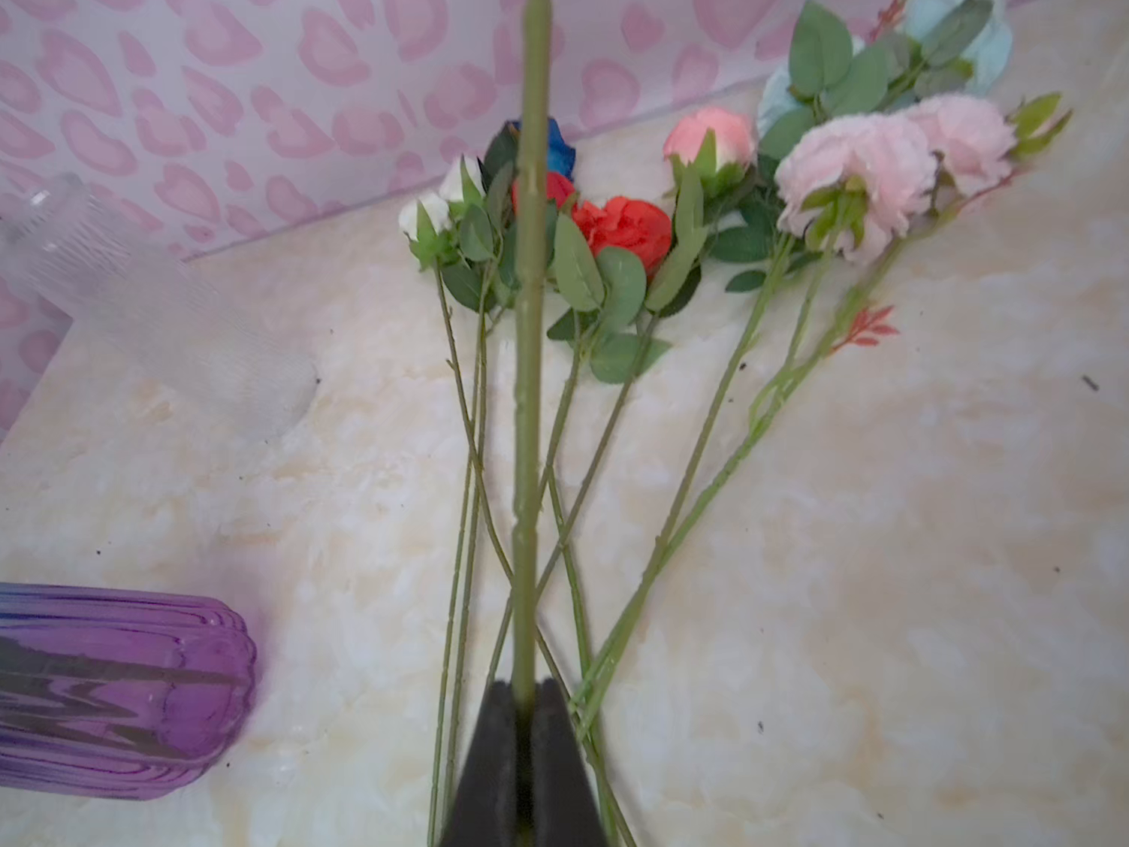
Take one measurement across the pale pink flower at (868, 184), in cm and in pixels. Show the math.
Physical span ≈ 7.6 cm
Opposite edges: (793, 150), (925, 210)
Span in pixels = √((925 - 793)² + (210 - 150)²) = 145 px
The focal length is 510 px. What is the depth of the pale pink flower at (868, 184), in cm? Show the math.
Distance from the camera = focal length · physical span / span in pixels = 510 · 7.6 / 145 = 26.7 cm
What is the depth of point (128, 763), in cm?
26.8
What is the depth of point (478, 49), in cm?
45.1
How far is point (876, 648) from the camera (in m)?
0.23
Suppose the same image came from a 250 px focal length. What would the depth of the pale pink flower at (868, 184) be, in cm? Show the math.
Distance from the camera = focal length · physical span / span in pixels = 250 · 7.6 / 145 = 13.1 cm
